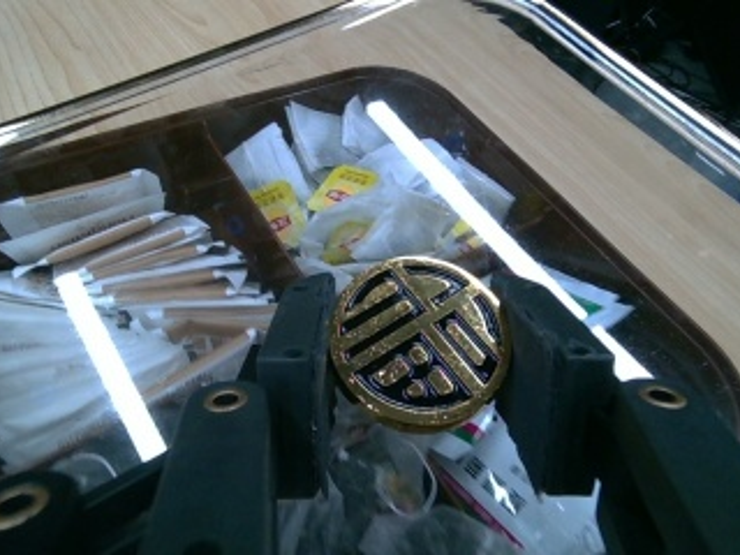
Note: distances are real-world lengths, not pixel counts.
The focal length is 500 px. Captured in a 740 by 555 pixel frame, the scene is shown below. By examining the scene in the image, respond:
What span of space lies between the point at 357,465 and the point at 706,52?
1916mm

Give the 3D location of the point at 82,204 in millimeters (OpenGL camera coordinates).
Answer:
(-127, 32, -220)

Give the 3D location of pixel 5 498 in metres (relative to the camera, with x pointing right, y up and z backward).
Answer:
(-0.040, -0.024, -0.055)

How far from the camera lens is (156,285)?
0.671ft

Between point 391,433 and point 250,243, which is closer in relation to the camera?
point 391,433

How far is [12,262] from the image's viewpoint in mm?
210

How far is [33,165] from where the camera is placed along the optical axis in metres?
0.21

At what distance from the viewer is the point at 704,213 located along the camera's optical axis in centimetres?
34.7

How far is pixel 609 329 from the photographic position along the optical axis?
0.687ft

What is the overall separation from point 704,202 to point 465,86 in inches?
7.54

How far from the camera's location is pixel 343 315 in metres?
0.10

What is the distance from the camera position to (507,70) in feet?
1.36

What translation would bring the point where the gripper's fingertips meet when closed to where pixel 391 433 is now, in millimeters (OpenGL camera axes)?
(-1, -47, -59)

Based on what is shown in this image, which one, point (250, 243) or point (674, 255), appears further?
point (674, 255)

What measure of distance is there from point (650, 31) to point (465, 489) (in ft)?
6.45

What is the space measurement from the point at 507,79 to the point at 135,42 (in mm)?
287

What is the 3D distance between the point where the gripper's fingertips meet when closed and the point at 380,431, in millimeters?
75

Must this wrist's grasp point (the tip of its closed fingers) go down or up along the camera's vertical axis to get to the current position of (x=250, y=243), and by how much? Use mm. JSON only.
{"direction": "up", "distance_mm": 22}

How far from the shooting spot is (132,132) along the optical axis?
23.0cm

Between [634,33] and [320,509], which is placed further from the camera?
[634,33]

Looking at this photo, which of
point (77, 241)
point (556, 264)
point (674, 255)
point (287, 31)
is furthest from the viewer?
point (287, 31)

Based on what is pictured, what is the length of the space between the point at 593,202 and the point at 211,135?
0.805ft

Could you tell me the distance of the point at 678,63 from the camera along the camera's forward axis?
5.616 feet

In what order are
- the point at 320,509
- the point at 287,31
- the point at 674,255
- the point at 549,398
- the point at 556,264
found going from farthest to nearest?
the point at 287,31 → the point at 674,255 → the point at 556,264 → the point at 320,509 → the point at 549,398

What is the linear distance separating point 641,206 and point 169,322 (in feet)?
1.01

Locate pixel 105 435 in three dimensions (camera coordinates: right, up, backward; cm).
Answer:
(-8.5, -5.1, -16.1)

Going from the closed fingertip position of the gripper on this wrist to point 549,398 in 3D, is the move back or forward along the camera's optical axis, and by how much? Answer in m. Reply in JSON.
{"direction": "back", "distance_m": 0.037}
